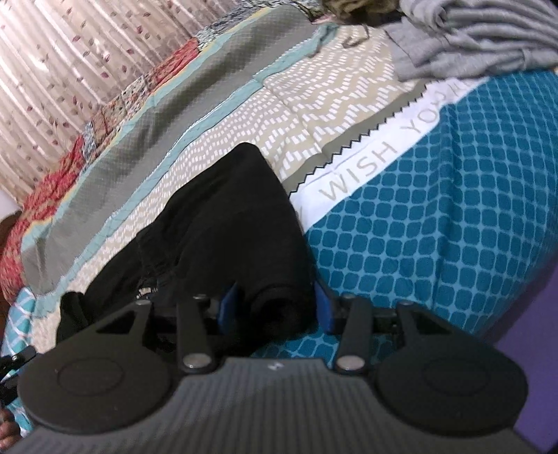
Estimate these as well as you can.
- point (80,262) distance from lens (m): 0.520
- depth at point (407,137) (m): 0.169
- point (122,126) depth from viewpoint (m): 0.657
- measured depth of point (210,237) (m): 0.178
